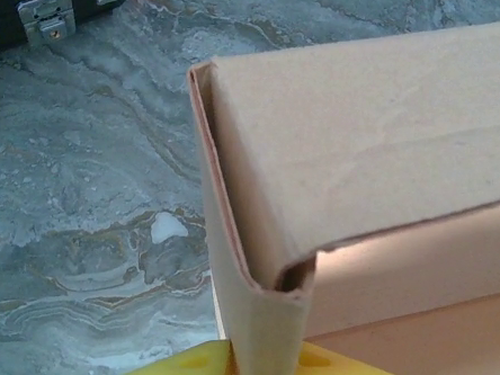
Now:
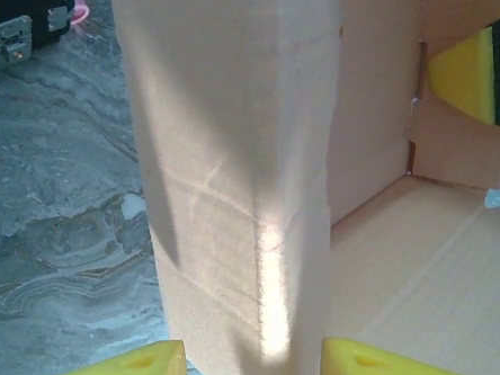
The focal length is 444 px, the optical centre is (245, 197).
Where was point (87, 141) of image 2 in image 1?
[126, 141]
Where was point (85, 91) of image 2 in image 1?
[134, 78]
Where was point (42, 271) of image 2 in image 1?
[50, 292]
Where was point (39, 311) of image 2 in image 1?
[40, 336]
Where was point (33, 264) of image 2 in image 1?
[41, 282]
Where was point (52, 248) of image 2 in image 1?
[65, 266]
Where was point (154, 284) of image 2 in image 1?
[172, 324]
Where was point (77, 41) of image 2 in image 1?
[136, 12]
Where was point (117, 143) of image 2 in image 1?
[161, 148]
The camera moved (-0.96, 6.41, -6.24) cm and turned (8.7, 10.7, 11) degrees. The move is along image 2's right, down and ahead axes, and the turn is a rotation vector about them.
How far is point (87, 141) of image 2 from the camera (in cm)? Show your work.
Match in image 1: (126, 141)
Lens distortion: small
With the camera's turn undone = (126, 141) rotated by (-8.7, -10.7, -11) degrees = (30, 241)
Parallax in y = 241 - 141 = 100 px
Pixels from centre = 241 - 197 = 44 px
Depth = (focal length * move down - pixels from centre * move ahead) / parallax = (444 * 6.41 - 44 * (-6.24)) / 100 = (2846.04 - (-274.56)) / 100 = 3120.6 / 100 = 31.2 cm
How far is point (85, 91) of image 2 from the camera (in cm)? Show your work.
Match in image 1: (134, 78)
Lens distortion: small
With the camera's turn undone = (134, 78) rotated by (-8.7, -10.7, -11) degrees = (29, 174)
Parallax in y = 174 - 91 = 83 px
Pixels from centre = 174 - 197 = -23 px
Depth = (focal length * move down - pixels from centre * move ahead) / parallax = (444 * 6.41 - (-23) * (-6.24)) / 83 = (2846.04 - 143.52) / 83 = 2702.52 / 83 = 32.6 cm
